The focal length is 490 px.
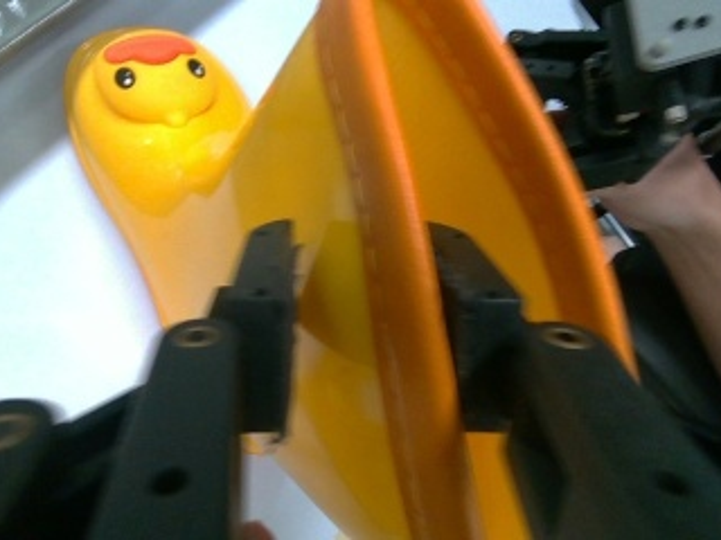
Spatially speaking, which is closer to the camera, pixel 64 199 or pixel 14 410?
pixel 14 410

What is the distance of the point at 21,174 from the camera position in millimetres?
208

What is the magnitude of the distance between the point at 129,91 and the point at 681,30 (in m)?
0.219

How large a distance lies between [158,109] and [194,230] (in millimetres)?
54

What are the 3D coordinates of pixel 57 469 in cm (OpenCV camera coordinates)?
(-3.8, 2.5, 5.9)

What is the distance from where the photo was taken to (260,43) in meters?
0.268

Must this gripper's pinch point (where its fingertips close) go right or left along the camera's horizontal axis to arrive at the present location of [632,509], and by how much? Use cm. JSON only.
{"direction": "right", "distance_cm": 2.5}

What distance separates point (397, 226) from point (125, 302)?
0.621ft

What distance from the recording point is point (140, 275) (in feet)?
0.748

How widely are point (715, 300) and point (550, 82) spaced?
197mm

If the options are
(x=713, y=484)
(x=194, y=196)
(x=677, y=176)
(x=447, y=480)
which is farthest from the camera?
(x=677, y=176)

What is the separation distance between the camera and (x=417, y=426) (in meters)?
0.080

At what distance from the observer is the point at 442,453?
79 mm

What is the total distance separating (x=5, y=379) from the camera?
19.9 centimetres

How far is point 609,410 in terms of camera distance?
6.2 cm

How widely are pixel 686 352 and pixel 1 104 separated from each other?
470 millimetres

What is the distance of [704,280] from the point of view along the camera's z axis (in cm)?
33.3

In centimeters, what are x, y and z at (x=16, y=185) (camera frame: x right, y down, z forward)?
(-15.4, -3.8, 20.7)

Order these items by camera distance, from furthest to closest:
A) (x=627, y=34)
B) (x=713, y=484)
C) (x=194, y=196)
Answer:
(x=627, y=34) > (x=194, y=196) > (x=713, y=484)

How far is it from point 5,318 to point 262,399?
0.183 m

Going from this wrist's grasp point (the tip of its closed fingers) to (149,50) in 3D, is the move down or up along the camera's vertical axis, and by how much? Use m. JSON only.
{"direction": "up", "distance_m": 0.092}

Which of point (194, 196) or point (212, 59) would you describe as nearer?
point (194, 196)

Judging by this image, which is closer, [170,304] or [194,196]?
[194,196]

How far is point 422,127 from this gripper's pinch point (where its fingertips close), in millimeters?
41

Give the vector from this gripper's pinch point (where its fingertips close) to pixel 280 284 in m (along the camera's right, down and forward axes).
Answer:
(-0.015, 0.000, -0.029)

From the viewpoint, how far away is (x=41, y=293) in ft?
0.682

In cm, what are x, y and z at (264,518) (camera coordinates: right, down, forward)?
(-4.9, 12.6, 24.3)
